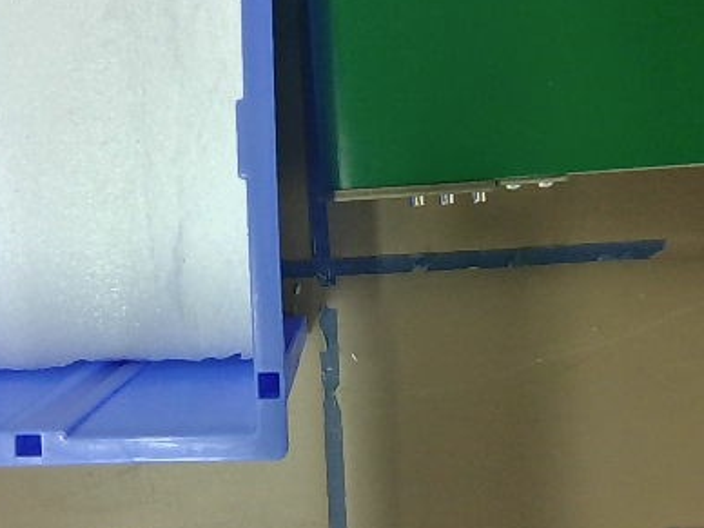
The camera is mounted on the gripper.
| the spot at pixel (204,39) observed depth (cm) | 42 |
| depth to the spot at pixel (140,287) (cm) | 43 |
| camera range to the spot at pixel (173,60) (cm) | 42 |
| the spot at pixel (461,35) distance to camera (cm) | 38 |
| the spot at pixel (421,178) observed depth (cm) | 39 |
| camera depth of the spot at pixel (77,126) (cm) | 42 |
